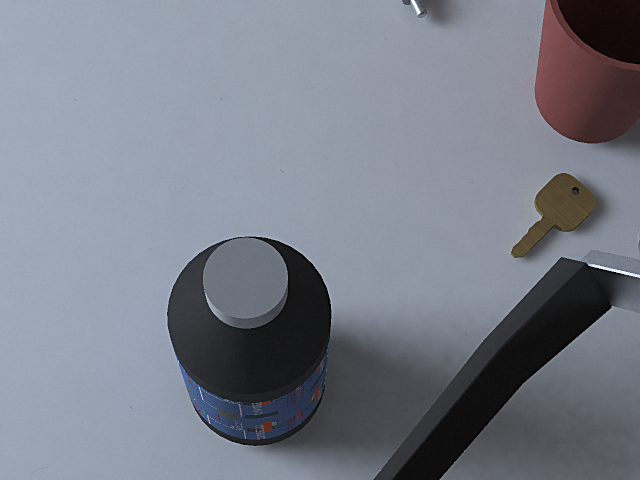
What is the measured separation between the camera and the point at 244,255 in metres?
0.472

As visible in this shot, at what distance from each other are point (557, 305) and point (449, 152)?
0.300 meters

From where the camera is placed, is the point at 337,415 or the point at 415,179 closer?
the point at 337,415

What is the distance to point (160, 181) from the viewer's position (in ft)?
2.103

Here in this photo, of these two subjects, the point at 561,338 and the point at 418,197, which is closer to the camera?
the point at 561,338

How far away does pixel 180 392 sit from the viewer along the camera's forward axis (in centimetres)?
60.7

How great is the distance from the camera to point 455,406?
1.112 feet

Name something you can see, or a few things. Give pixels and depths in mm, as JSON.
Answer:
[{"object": "bottle", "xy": [251, 338], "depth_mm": 484}]

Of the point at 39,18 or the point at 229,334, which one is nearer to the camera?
the point at 229,334

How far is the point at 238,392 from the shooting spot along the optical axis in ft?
1.646

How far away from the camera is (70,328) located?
61.6cm

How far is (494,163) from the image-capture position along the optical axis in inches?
25.49

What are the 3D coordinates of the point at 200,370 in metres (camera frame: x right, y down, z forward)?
(-0.045, 0.049, 0.501)

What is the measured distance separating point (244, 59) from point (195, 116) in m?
0.039

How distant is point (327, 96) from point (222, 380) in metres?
0.205

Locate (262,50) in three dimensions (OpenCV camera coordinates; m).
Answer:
(-0.029, -0.095, 0.665)

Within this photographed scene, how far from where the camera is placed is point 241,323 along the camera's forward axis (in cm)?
47.1

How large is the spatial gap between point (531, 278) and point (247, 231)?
5.36 inches
